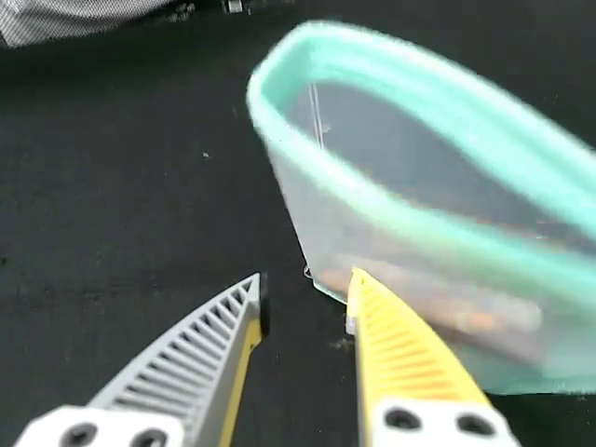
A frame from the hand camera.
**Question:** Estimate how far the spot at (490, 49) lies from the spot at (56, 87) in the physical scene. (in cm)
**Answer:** 42.4

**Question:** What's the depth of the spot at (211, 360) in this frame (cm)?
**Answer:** 9.9

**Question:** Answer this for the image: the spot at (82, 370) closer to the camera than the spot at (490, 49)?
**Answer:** yes

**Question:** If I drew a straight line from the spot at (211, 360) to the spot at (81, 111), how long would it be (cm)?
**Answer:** 36.4

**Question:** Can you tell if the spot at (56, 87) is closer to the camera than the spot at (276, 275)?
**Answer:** no

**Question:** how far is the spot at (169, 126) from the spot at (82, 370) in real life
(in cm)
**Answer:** 21.0

